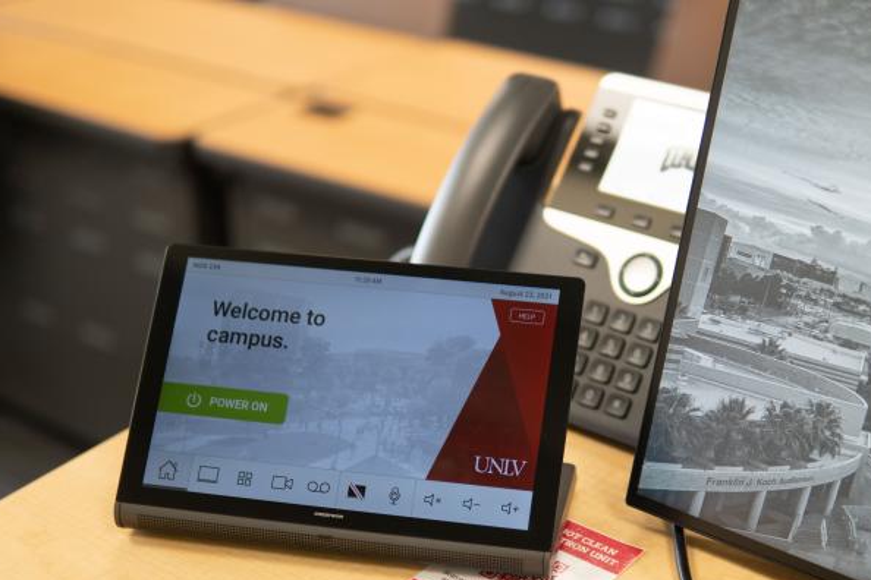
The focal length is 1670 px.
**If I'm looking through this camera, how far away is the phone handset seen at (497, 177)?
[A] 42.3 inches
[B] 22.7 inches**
A

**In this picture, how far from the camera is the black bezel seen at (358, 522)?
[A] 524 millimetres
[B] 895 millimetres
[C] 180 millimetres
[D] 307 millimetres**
B

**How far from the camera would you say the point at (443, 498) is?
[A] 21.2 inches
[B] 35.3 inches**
B

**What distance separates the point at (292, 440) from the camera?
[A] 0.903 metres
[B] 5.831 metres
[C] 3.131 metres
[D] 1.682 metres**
A

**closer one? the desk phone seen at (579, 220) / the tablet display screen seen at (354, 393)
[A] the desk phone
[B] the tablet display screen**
B

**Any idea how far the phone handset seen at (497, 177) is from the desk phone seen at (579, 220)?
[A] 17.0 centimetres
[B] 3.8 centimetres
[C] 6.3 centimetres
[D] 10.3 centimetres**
C

